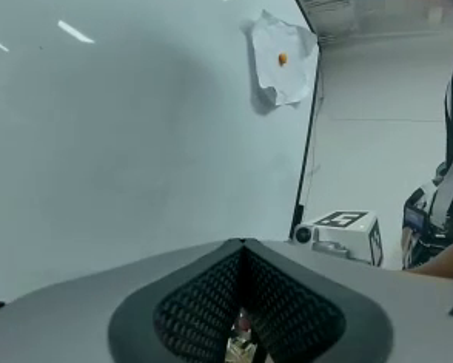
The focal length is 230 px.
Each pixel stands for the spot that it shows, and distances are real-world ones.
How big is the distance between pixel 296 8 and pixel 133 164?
50.5 cm

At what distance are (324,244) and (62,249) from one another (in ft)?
0.814

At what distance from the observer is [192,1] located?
0.241m

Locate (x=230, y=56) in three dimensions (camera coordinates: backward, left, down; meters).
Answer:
(-0.311, -0.005, -0.184)

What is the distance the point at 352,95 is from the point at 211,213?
7.070 ft

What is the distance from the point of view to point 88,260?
0.219m

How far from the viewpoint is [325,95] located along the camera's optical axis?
206.6 centimetres

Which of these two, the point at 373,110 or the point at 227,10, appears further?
the point at 373,110

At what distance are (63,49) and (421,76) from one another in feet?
8.108

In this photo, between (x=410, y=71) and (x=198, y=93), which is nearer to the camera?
(x=198, y=93)

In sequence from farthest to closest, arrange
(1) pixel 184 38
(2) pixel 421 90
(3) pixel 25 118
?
(2) pixel 421 90 > (1) pixel 184 38 > (3) pixel 25 118

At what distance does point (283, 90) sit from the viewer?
42.9 centimetres

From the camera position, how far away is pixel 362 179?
5.786 ft

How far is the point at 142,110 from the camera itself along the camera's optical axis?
9.18 inches

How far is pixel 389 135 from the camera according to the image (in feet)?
5.536

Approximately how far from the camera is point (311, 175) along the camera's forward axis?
202.3 centimetres

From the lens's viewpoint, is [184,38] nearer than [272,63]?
Yes

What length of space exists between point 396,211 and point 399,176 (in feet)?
0.886

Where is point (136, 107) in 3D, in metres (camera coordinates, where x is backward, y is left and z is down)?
(-0.227, 0.096, -0.074)

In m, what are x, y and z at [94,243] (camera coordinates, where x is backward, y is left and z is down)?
(-0.222, 0.130, 0.066)

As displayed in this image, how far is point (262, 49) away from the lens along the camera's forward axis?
363mm

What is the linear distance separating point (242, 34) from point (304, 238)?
1.018 ft

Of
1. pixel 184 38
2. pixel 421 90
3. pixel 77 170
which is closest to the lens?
pixel 77 170
